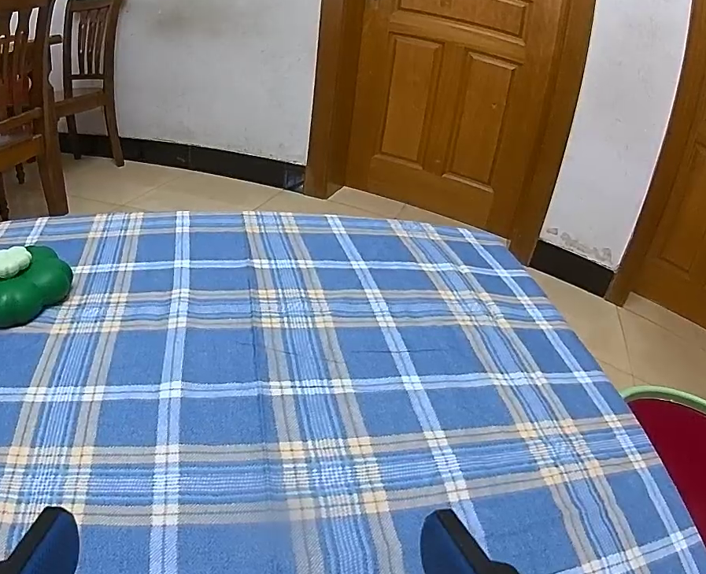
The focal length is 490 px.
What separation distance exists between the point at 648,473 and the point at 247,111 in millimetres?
2044

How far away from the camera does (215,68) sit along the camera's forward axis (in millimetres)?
1926

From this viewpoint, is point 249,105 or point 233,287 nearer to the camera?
point 233,287

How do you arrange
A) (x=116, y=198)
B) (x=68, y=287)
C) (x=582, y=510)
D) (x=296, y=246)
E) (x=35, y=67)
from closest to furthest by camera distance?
(x=582, y=510) < (x=68, y=287) < (x=296, y=246) < (x=35, y=67) < (x=116, y=198)

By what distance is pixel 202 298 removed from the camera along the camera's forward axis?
13.86 inches

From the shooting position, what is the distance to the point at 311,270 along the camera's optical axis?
0.411 meters

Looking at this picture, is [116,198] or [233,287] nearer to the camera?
[233,287]

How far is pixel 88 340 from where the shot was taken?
29.1 centimetres

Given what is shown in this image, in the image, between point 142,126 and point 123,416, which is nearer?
point 123,416

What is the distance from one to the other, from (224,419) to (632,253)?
1895 mm

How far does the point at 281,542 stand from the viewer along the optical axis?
19.8 cm

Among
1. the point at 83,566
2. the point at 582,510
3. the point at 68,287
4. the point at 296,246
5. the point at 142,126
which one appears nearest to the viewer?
the point at 83,566

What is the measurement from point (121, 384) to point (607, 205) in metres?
1.846

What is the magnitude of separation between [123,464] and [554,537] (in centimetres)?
23.7

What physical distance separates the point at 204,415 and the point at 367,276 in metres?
0.206

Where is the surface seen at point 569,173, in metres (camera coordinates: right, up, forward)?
(0.825, 0.452, 1.674)

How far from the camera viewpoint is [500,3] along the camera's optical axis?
1.642m

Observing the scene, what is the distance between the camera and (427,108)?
1955 millimetres

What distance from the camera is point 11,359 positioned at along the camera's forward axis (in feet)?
0.854

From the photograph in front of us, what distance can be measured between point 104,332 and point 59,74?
8.261ft

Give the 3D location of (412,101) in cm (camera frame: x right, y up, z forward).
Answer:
(27.6, 79.2, 196.3)

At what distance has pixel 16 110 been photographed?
3.853 ft

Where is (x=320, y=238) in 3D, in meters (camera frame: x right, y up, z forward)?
(-0.030, 0.047, 0.467)
